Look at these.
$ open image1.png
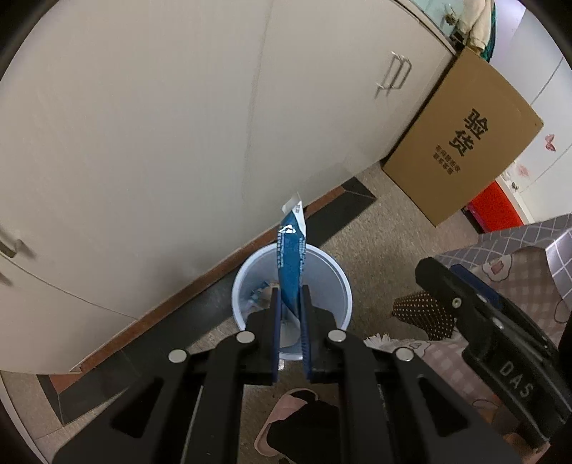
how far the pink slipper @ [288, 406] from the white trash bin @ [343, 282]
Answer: about 395 mm
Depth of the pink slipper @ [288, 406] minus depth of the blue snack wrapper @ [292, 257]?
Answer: about 346 mm
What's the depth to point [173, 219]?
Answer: about 321 mm
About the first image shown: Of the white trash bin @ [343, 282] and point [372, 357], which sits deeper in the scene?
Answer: the white trash bin @ [343, 282]
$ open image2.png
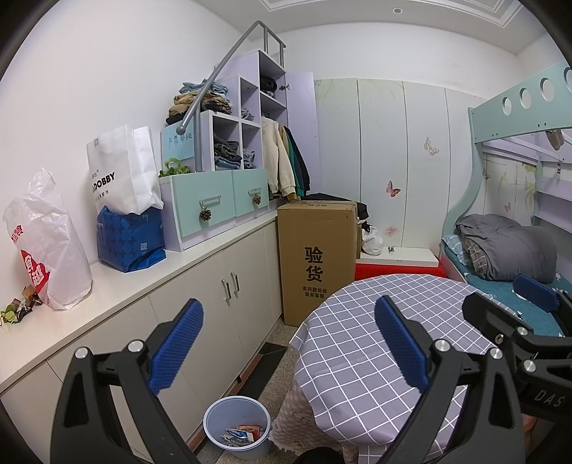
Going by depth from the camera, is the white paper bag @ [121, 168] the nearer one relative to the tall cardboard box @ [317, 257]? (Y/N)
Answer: Y
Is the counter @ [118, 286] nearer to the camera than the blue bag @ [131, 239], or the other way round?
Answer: the counter
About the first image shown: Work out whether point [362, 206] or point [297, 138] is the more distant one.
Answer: point [362, 206]
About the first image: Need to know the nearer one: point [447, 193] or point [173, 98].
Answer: point [173, 98]
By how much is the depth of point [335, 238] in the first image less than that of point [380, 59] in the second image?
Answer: 477 mm
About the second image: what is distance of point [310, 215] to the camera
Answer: about 1208 mm
